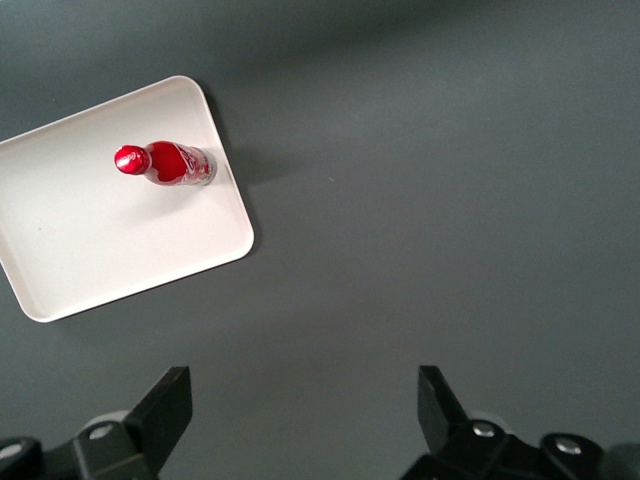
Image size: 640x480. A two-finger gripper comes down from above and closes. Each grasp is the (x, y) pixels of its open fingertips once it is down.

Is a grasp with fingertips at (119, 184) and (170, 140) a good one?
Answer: Yes

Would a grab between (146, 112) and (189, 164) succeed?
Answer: No

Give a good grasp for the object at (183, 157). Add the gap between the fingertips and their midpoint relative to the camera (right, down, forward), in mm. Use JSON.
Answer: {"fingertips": [[152, 188], [156, 138]], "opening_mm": 52, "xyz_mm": [-176, -79, 397]}

